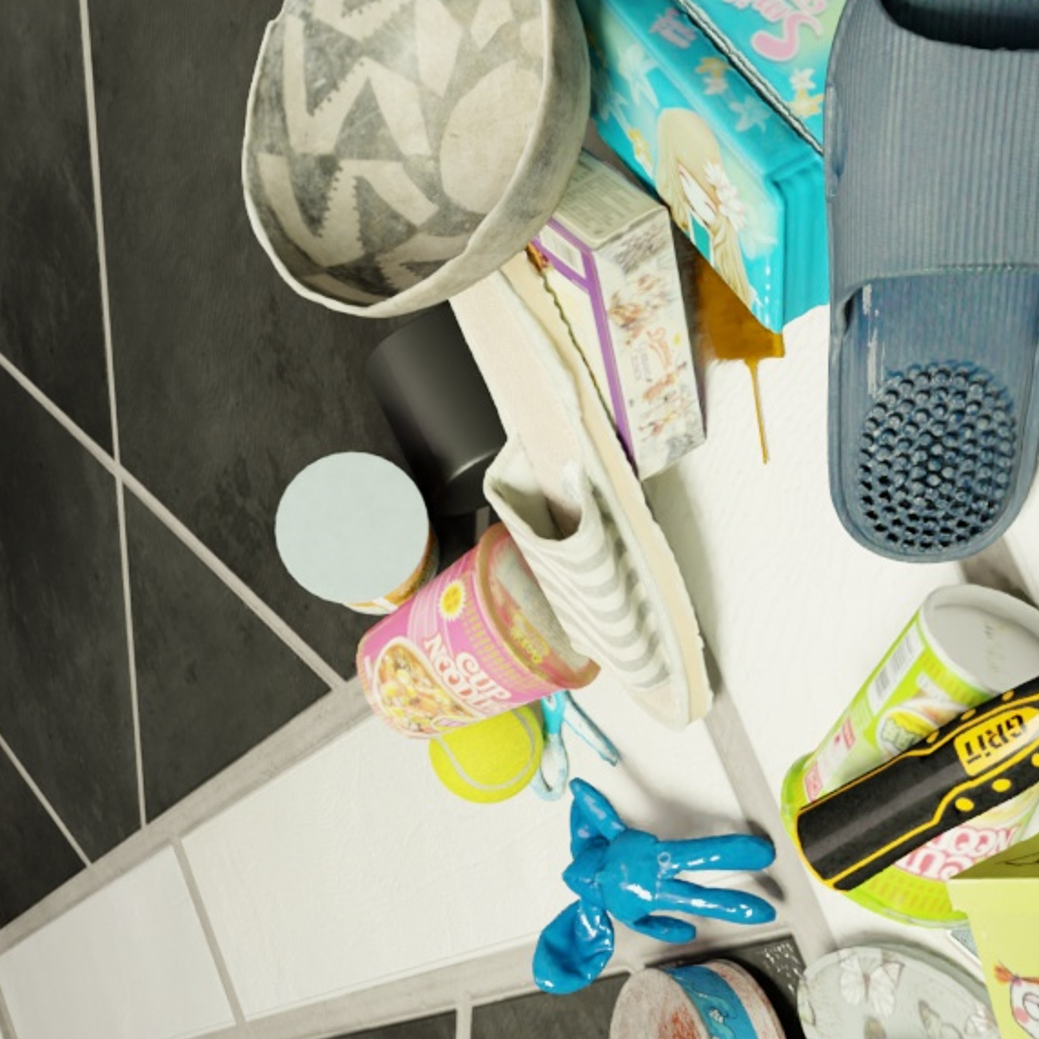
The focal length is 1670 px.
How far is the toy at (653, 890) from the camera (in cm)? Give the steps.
Edge pixels: (554, 918), (775, 918)
Real size parallel to the image plane ≈ 11.6 cm
Apparent size = 775 − 554 = 221 px
Distance = focal length × real size / apparent size = 1670 × 11.6 / 221 = 87.7 cm
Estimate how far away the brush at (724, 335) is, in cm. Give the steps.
Edge pixels: (683, 237), (765, 463)
Real size parallel to the image plane ≈ 10.8 cm
Apparent size = √((765 − 683)² + (463 − 237)²) = 240 px
Distance = focal length × real size / apparent size = 1670 × 10.8 / 240 = 75.2 cm
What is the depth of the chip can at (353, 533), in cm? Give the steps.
Edge pixels: (355, 451), (356, 612)
Real size parallel to the image plane ≈ 9.0 cm
Apparent size = √((356 − 355)² + (612 − 451)²) = 161 px
Distance = focal length × real size / apparent size = 1670 × 9.0 / 161 = 93.4 cm
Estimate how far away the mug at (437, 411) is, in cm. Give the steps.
Edge pixels: (401, 325), (485, 508)
Real size parallel to the image plane ≈ 11.0 cm
Apparent size = √((485 − 401)² + (508 − 325)²) = 201 px
Distance = focal length × real size / apparent size = 1670 × 11.0 / 201 = 91.4 cm
